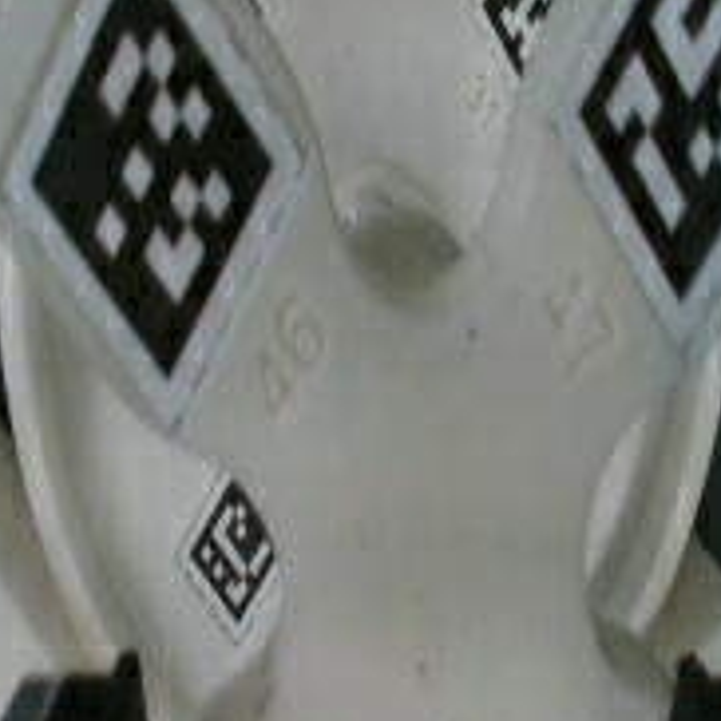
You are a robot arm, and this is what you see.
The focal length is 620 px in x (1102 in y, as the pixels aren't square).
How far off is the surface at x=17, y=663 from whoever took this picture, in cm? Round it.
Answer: In this image, the depth of the surface at x=17, y=663 is roughly 17 cm.
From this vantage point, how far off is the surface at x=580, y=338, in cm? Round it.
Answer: In camera coordinates, the surface at x=580, y=338 has a depth of 8 cm.
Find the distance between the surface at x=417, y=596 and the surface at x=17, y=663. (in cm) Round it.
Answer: In the real scene, the surface at x=417, y=596 and the surface at x=17, y=663 are separated by 14 cm, point to point.
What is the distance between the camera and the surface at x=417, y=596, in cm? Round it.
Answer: Seen from the camera, the surface at x=417, y=596 lies at a depth of 8 cm.
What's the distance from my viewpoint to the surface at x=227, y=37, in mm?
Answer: Along the camera's viewing axis, the surface at x=227, y=37 is 70 mm out.
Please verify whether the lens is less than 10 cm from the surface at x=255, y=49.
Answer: Yes
